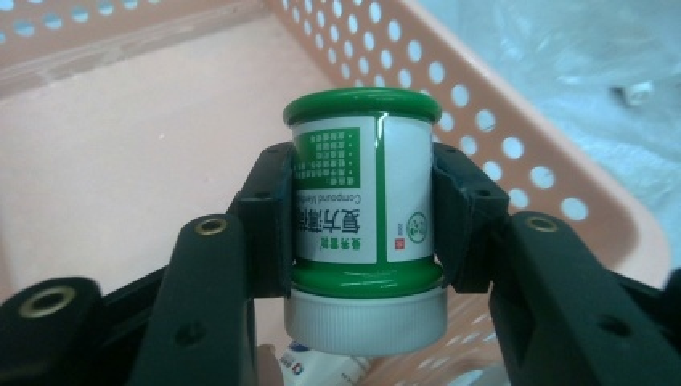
* **range to the small white tube @ (317, 365):** 0.126 m
* **closer to viewer the small jar @ (362, 200) vs the point at (116, 348):** the point at (116, 348)
* **depth at the point at (211, 240):** 0.070 m
* **farther from viewpoint the point at (69, 192) vs the point at (138, 61):** the point at (138, 61)
